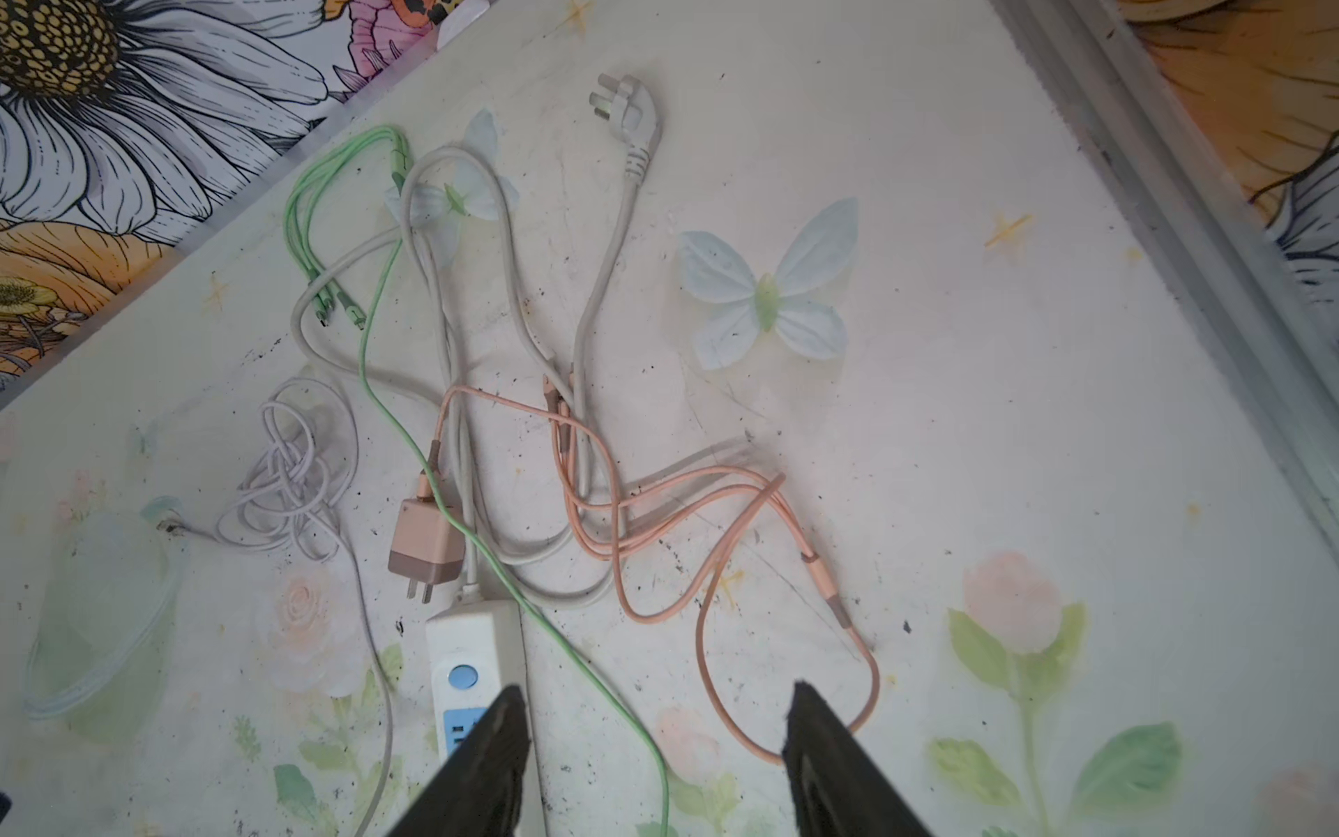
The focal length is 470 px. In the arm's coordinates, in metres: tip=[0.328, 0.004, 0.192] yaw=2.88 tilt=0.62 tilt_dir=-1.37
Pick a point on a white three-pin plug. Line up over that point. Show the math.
White three-pin plug: pixel (626, 109)
Spot straight below the gripper: (749, 562)
Gap right in the image ~ -0.065 m
Gap up in the image ~ 0.254 m
Image right, in the arm's axes = (cos(yaw), sin(yaw)) = (cos(2.88), sin(2.88)) = (-0.966, 0.259)
Image up, in the arm's axes = (-sin(yaw), cos(yaw)) = (-0.259, -0.966)
Move = gap right * image right + gap up * image up = -0.065 * (-0.966, 0.259) + 0.254 * (-0.259, -0.966) = (-0.003, -0.262) m
Target = tip + move = (0.328, 0.004) + (-0.003, -0.262) = (0.325, -0.258) m
Distance to move = sqrt((-0.003)**2 + (-0.262)**2) = 0.262 m
Lined up before the move (within 0.02 m)? 0.262 >= 0.02, so no
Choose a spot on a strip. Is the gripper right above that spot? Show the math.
Strip: pixel (471, 642)
Spot straight below the gripper: (749, 562)
Gap right in the image ~ -0.162 m
Gap up in the image ~ -0.046 m
Image right, in the arm's axes = (cos(yaw), sin(yaw)) = (cos(2.88), sin(2.88)) = (-0.966, 0.259)
Image up, in the arm's axes = (-sin(yaw), cos(yaw)) = (-0.259, -0.966)
Move = gap right * image right + gap up * image up = -0.162 * (-0.966, 0.259) + (-0.046) * (-0.259, -0.966) = (0.168, 0.002) m
Target = tip + move = (0.328, 0.004) + (0.168, 0.002) = (0.496, 0.006) m
Distance to move = sqrt(0.168**2 + 0.002**2) = 0.168 m
Lined up (within 0.02 m)? 0.168 >= 0.02, so no
